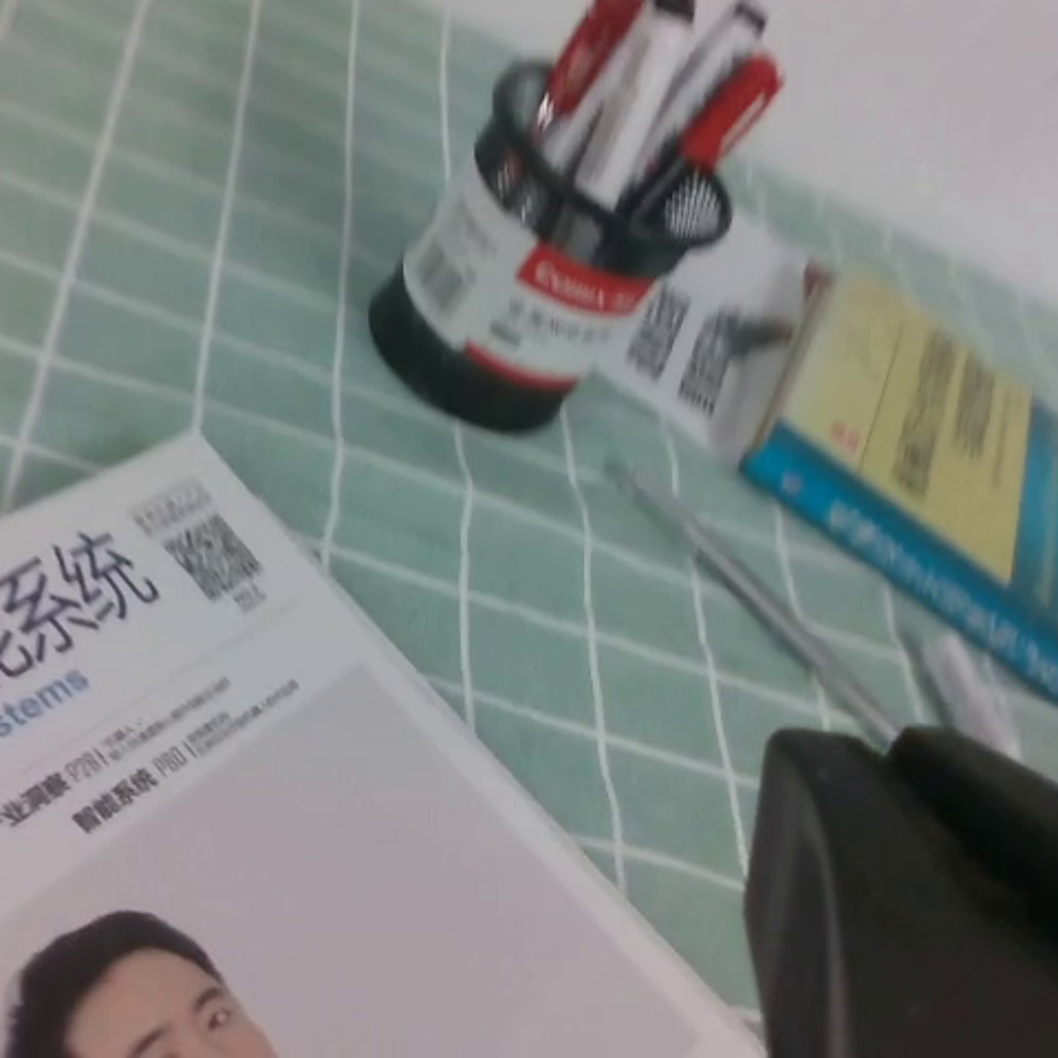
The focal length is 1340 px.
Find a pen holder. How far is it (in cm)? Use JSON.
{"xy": [497, 314], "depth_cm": 45.5}
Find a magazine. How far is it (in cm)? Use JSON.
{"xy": [87, 783], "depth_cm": 30.9}
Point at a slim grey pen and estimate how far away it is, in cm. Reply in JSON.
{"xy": [836, 677], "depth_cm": 48.1}
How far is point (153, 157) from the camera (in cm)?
51.1
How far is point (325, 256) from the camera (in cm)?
51.8
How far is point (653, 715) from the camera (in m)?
0.429
